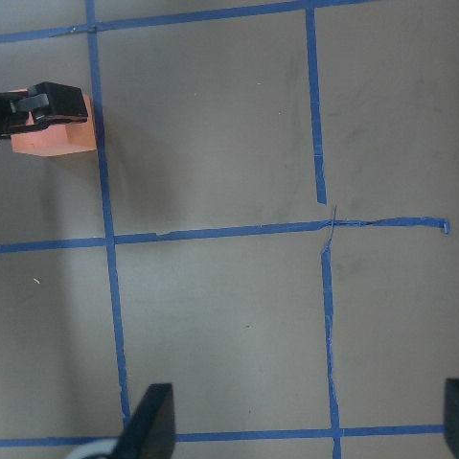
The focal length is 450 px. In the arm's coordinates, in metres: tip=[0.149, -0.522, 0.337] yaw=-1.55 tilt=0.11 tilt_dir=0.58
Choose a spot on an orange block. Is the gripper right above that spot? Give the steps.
Orange block: at (74, 138)
Where the gripper would land: (305, 280)
Error right in the picture ≈ -0.236 m
Error up in the picture ≈ 0.156 m
Picture right, in the arm's axes = (cos(yaw), sin(yaw)) = (cos(-1.55), sin(-1.55)) = (0.021, -1.000)
Picture up, in the arm's axes = (-sin(yaw), cos(yaw)) = (1.000, 0.021)
Move = error right · picture right + error up · picture up = -0.236 · (0.021, -1.000) + 0.156 · (1.000, 0.021) = (0.151, 0.239) m
New position = tip + move = (0.149, -0.522) + (0.151, 0.239) = (0.300, -0.283) m
Distance to move = √(0.151² + 0.239²) = 0.283 m
Lined up (within 0.02 m)? 0.283 ≥ 0.02, so no
